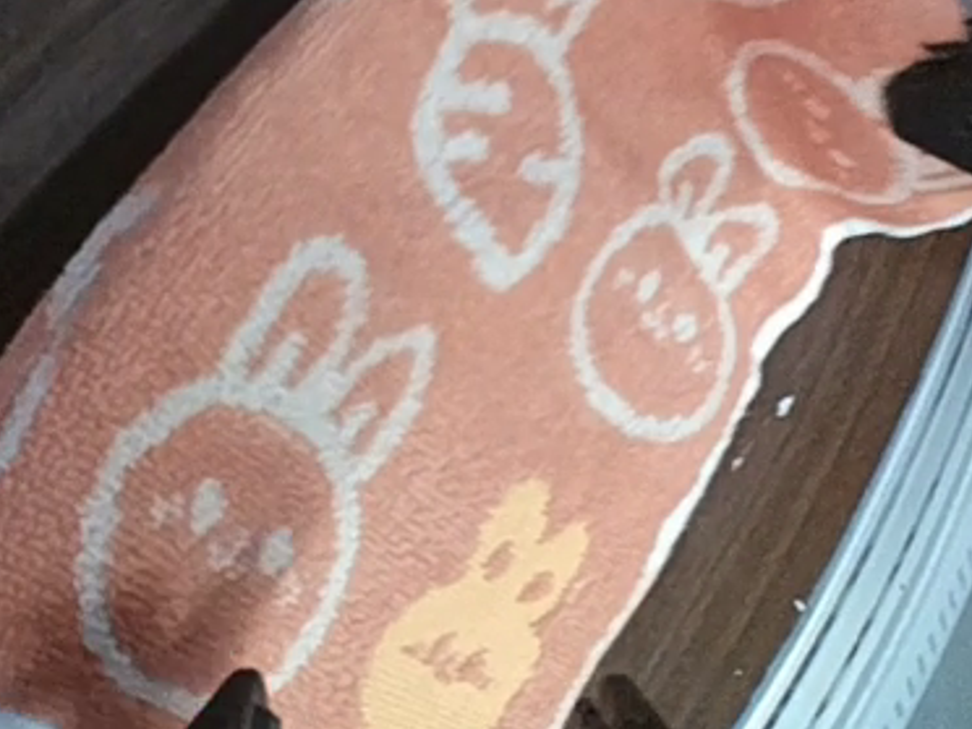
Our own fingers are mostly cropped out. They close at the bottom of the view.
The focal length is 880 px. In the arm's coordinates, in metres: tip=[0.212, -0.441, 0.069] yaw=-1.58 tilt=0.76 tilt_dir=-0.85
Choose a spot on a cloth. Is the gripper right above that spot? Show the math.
Cloth: pixel (364, 414)
Where the gripper would land: (302, 634)
Error right in the image ≈ 0.011 m
Error up in the image ≈ 0.032 m
Image right, in the arm's axes = (cos(yaw), sin(yaw)) = (cos(-1.58), sin(-1.58)) = (-0.009, -1.000)
Image up, in the arm's axes = (-sin(yaw), cos(yaw)) = (1.000, -0.009)
Move = error right · image right + error up · image up = 0.011 · (-0.009, -1.000) + 0.032 · (1.000, -0.009) = (0.032, -0.011) m
Target = tip + move = (0.212, -0.441) + (0.032, -0.011) = (0.244, -0.452) m
Length of the move = √(0.032² + (-0.011)²) = 0.034 m
Lined up (within 0.02 m)? 0.034 ≥ 0.02, so no
